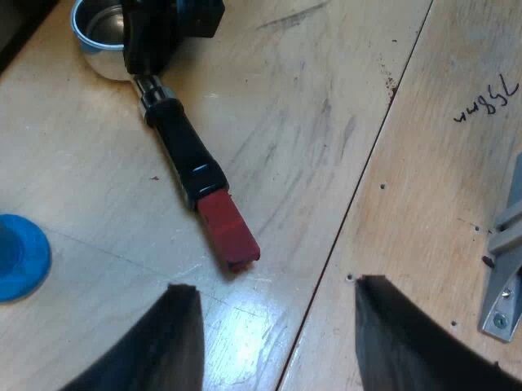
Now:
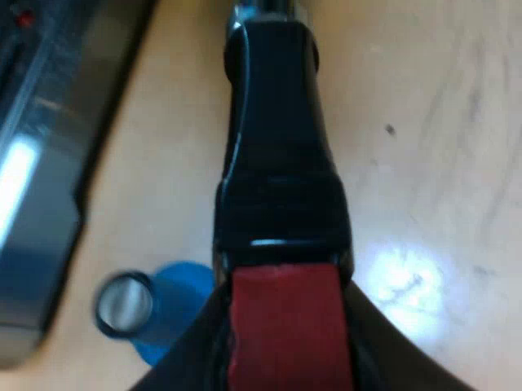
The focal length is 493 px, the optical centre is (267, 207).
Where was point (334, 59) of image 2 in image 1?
[181, 95]
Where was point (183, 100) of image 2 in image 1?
[51, 92]
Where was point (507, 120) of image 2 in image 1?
[288, 169]
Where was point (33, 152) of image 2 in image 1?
out of view
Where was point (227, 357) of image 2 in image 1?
on the gripper
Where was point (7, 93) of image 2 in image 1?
out of view
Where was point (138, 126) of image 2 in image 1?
[6, 103]
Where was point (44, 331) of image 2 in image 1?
out of view
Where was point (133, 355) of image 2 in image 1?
out of view
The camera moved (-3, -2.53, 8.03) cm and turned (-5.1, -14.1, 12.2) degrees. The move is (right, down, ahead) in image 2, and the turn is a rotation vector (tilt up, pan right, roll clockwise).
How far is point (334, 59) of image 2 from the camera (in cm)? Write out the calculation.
Same point in image 1: (181, 95)
Lens distortion: small
With the camera's turn undone = (181, 95) rotated by (5.1, 14.1, -12.2) degrees = (275, 59)
Disparity in x = 275 − 334 = -59 px
Pixels from centre = 275 − 267 = 8 px
Depth = (focal length × move right − pixels from centre × move ahead) ÷ disparity = (493 × (-3) − 8 × 8.03) ÷ (-59) = (-1479 − 64.24) ÷ (-59) = -1543.24 ÷ (-59) = 26.2 cm
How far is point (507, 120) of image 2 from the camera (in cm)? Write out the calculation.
Same point in image 1: (288, 169)
Lens distortion: small
With the camera's turn undone = (288, 169) rotated by (5.1, 14.1, -12.2) degrees = (399, 105)
Disparity in x = 399 − 507 = -108 px
Pixels from centre = 399 − 267 = 132 px
Depth = (focal length × move right − pixels from centre × move ahead) ÷ disparity = (493 × (-3) − 132 × 8.03) ÷ (-108) = (-1479 − 1059.96) ÷ (-108) = -2538.96 ÷ (-108) = 23.5 cm
